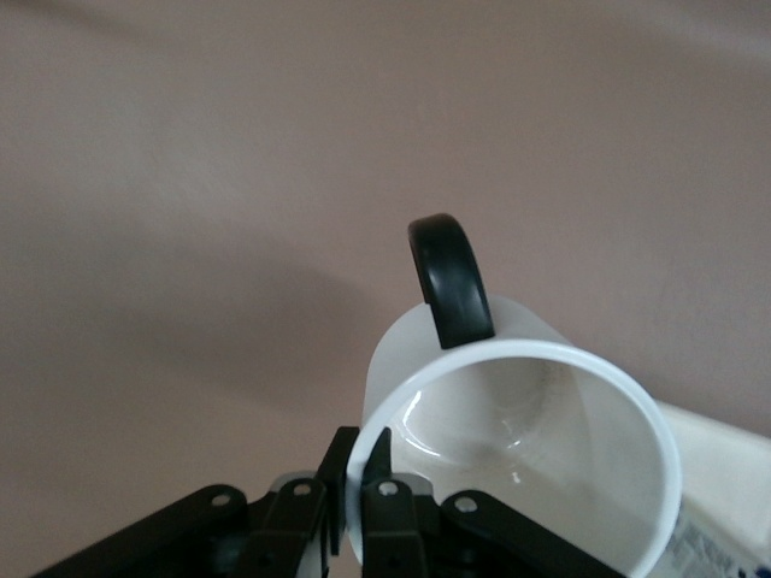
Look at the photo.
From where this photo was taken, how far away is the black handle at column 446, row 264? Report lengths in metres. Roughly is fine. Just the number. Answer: 0.13
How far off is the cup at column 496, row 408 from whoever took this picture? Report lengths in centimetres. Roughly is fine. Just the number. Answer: 20
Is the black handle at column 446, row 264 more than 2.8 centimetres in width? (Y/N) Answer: N
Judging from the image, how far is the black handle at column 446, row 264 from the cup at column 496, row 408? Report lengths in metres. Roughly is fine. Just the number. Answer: 0.10
